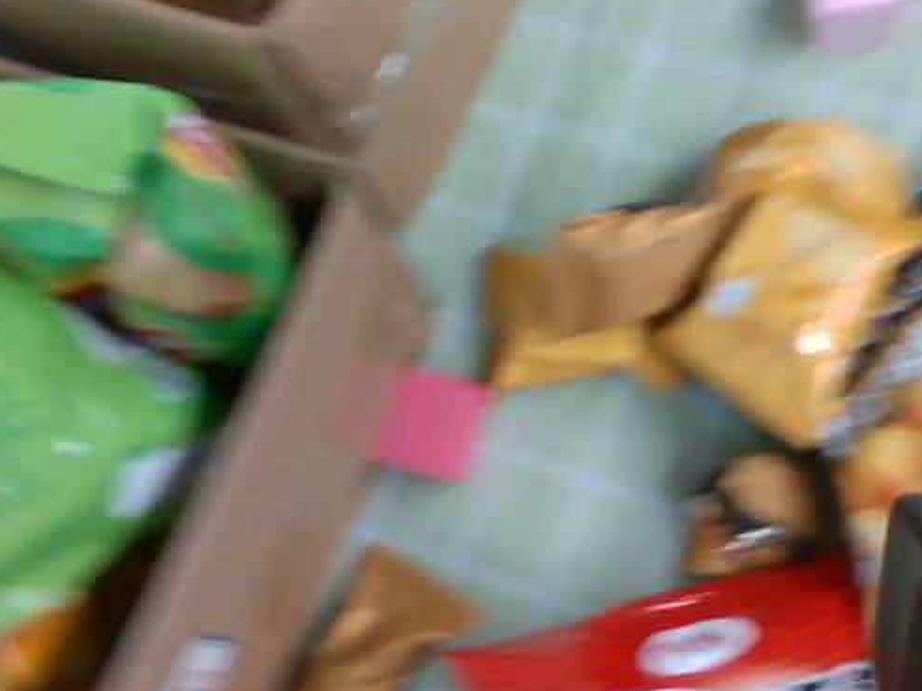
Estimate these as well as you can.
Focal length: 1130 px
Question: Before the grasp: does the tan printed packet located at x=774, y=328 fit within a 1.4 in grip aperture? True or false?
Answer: false

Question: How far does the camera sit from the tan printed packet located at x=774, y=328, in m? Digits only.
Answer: 0.446

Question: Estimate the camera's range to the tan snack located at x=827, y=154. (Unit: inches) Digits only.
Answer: 19.2

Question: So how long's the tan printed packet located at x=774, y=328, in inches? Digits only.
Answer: 3.7

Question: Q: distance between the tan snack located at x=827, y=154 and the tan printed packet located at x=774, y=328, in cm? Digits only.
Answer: 9.1

